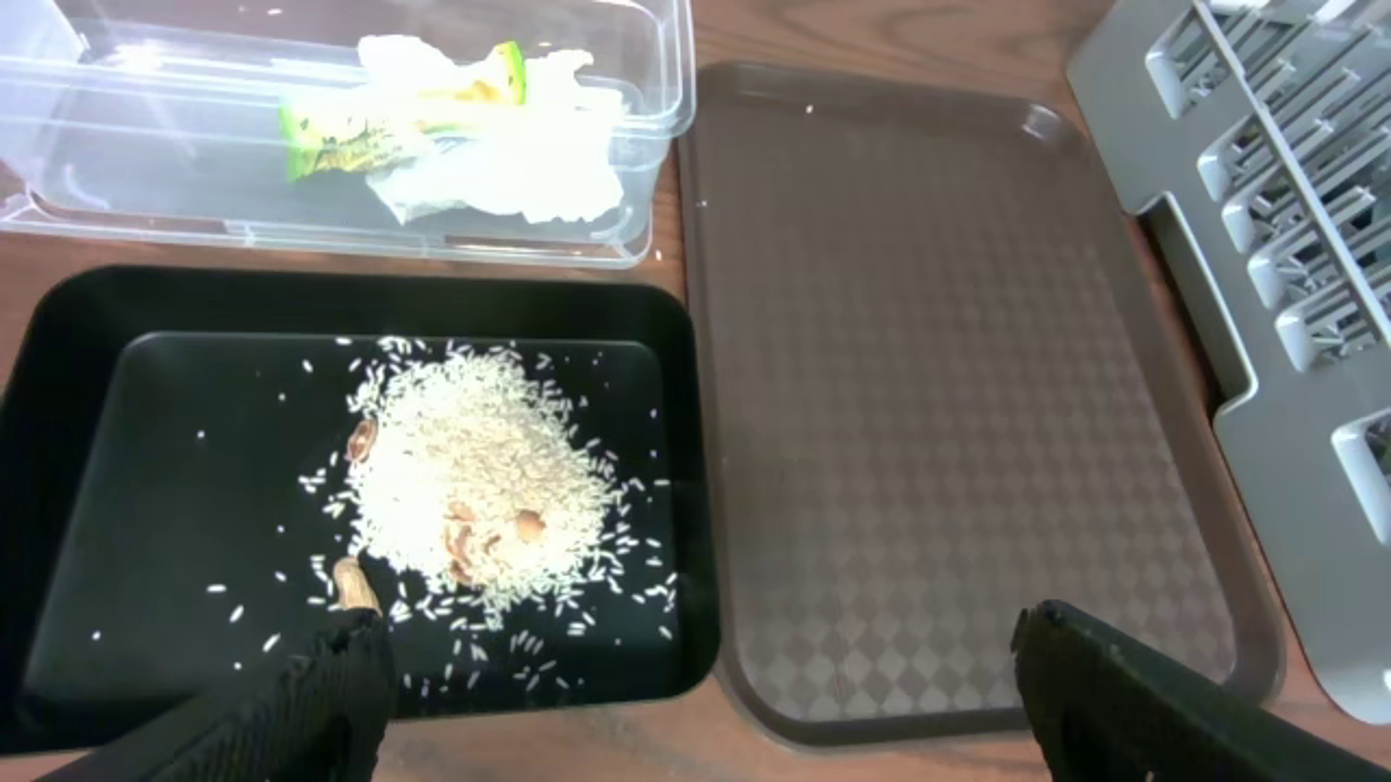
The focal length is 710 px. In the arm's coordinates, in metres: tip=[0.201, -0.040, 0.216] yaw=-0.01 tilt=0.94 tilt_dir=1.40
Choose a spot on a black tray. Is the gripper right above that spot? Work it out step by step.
Black tray: pixel (157, 444)
Spot straight below the gripper: (582, 714)
Error right in the picture ≈ -0.191 m
Error up in the picture ≈ 0.103 m
Picture right, in the arm's axes = (cos(yaw), sin(yaw)) = (cos(-0.01), sin(-0.01)) = (1.000, -0.010)
Picture up, in the arm's axes = (-sin(yaw), cos(yaw)) = (0.010, 1.000)
Move = error right * picture right + error up * picture up = -0.191 * (1.000, -0.010) + 0.103 * (0.010, 1.000) = (-0.190, 0.105) m
Goal = tip + move = (0.201, -0.040) + (-0.190, 0.105) = (0.011, 0.065) m
Length of the move = sqrt((-0.190)^2 + 0.105^2) = 0.217 m
Lined up (within 0.02 m)? 0.217 >= 0.02, so no
